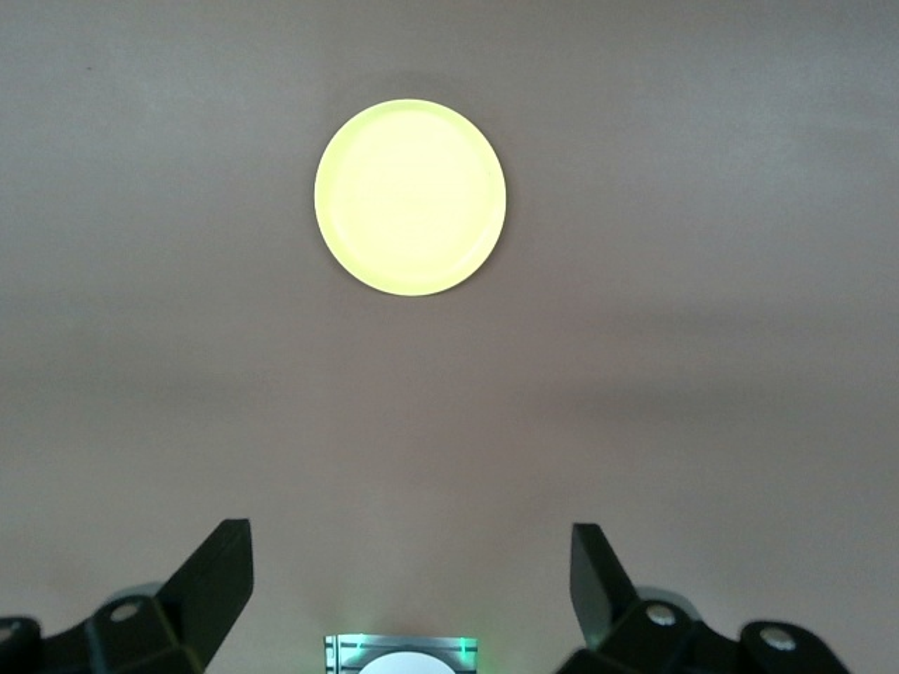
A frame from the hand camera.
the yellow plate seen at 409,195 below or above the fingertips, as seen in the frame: above
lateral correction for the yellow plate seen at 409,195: left
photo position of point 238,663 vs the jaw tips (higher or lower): lower
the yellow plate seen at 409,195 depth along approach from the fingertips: 397 millimeters
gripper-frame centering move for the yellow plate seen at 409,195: left by 29 millimeters and up by 157 millimeters
